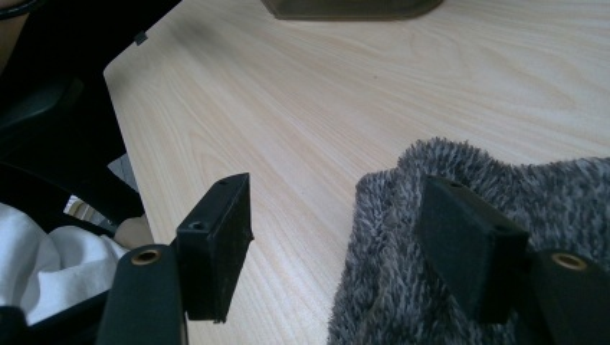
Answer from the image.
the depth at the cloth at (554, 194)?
approx. 10.8 centimetres
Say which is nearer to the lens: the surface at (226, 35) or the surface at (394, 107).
the surface at (394, 107)
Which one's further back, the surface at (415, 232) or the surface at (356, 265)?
the surface at (356, 265)
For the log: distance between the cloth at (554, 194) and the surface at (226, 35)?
approx. 37.6 centimetres
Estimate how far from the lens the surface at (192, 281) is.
approx. 6.9 centimetres
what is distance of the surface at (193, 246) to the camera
approx. 6.8 centimetres
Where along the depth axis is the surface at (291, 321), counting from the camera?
approx. 15.9 centimetres
